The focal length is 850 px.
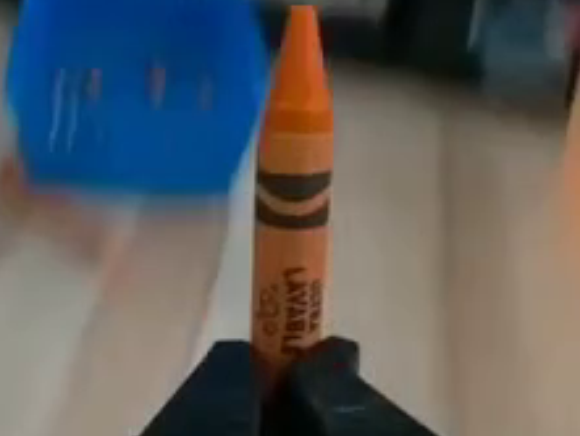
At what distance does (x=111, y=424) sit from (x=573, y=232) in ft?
0.830

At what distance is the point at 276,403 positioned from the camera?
0.094 m

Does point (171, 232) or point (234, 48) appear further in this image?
point (234, 48)

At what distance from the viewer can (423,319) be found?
1.176ft

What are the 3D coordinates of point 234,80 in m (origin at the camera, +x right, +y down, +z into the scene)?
(-0.028, -0.068, 0.427)

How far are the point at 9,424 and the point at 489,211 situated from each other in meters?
0.257

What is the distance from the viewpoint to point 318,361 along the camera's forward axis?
97 mm

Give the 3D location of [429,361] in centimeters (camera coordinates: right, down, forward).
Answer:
(5.3, 5.6, 33.8)

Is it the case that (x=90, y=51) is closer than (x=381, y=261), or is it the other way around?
(x=381, y=261)

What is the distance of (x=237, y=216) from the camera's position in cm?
39.4

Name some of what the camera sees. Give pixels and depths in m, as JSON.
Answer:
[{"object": "orange crayon", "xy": [284, 224], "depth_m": 0.096}]

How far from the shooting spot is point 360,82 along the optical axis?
52.5 centimetres

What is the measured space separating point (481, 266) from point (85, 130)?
0.613 ft

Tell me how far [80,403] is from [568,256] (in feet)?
0.794

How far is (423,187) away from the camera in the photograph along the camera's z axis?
0.440m

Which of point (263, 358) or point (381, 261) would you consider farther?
point (381, 261)

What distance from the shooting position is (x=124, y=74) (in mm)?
474

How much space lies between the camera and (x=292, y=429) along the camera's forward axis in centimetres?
9.0
